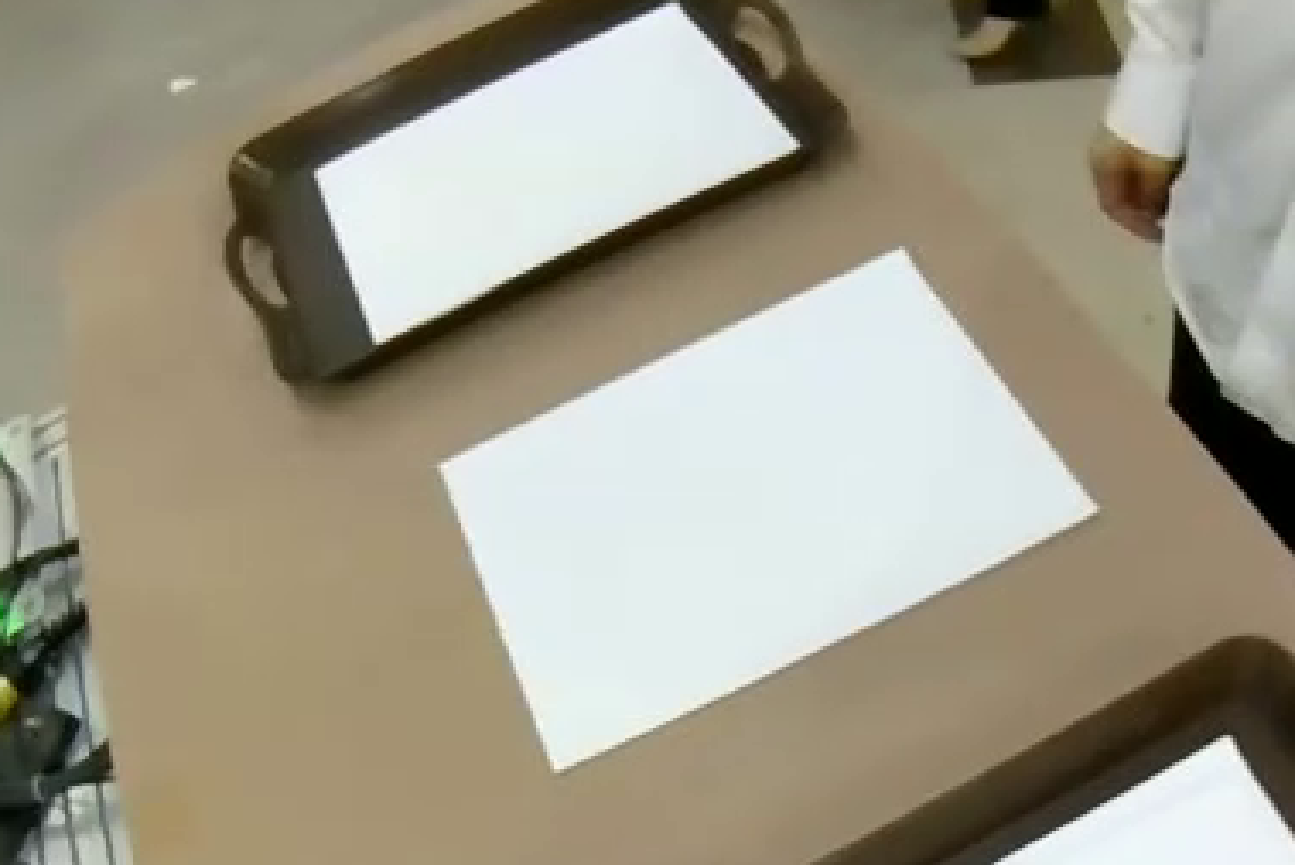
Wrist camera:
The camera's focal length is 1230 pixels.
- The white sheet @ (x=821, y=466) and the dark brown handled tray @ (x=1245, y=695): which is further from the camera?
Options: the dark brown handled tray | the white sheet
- the white sheet
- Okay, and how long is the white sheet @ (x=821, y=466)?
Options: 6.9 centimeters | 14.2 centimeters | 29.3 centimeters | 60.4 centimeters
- 29.3 centimeters
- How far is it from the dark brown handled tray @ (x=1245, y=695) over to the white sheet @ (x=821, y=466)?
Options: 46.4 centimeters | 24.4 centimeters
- 24.4 centimeters
